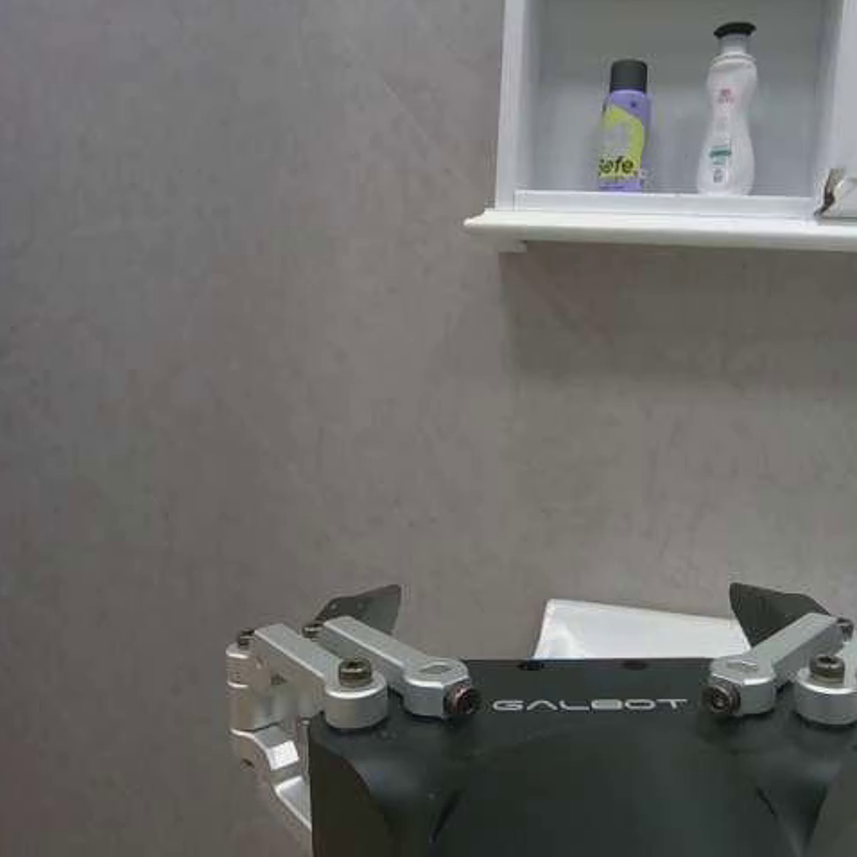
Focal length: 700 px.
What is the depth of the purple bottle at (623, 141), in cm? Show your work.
Actual span ≈ 11.3 cm
Edges: (621, 190), (629, 59)
Span in pixels = √((629 − 621)² + (190 − 59)²) = 131 px
Distance from the camera = focal length × actual span ÷ span in pixels = 700 × 11.3 ÷ 131 = 60.4 cm
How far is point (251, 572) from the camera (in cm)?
79.3
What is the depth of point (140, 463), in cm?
79.7
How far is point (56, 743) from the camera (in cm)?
87.3
